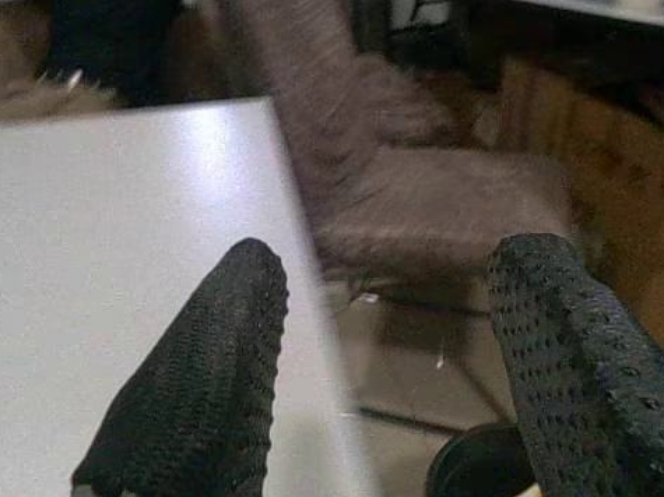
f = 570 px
A string stretched from pixel (168, 369) to pixel (547, 395) would measure 1.9 inches.
Looking through the camera, pixel (579, 480) is about 2.7 inches away.
Relative to the camera, pixel (343, 432) is deeper than pixel (572, 352) by 5.9 inches.
Pixel (579, 480) lies at a distance from pixel (632, 126) of about 42.7 inches.
For pixel (632, 126) versus pixel (547, 395), closer to the camera is pixel (547, 395).
The camera sees pixel (168, 369) at a depth of 2.6 inches.
